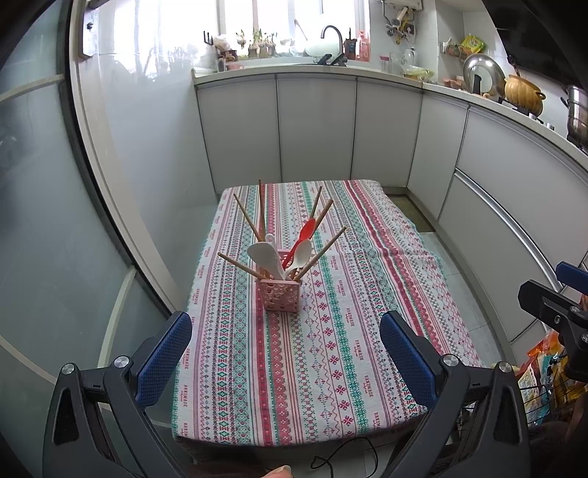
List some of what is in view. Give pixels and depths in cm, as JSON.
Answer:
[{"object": "red spoon", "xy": [305, 231], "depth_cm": 37.1}, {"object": "white paddle", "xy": [262, 256], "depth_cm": 37.2}, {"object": "white spoon", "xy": [303, 253], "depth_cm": 37.5}, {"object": "bench", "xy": [386, 293], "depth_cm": 45.3}]

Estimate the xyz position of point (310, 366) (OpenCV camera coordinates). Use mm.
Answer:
(40, 204, 351)

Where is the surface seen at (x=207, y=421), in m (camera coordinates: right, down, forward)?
(-0.131, 0.283, 0.272)

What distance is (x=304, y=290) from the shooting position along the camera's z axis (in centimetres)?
47.1

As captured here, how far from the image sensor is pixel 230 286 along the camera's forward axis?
480 mm

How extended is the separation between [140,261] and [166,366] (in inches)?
14.46

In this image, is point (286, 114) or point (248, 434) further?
point (286, 114)

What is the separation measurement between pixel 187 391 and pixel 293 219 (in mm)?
527

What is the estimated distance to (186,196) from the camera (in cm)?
87.5

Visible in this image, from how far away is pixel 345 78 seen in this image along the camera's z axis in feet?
2.846

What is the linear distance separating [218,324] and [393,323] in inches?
15.08

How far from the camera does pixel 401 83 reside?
0.852 metres

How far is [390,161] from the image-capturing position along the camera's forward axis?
3.903 ft

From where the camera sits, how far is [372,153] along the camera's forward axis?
1.156 metres

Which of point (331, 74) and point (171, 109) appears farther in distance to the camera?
point (331, 74)

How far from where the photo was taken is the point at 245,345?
0.383 meters

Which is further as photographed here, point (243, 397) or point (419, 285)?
point (419, 285)

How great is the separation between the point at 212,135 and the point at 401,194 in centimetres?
122.1
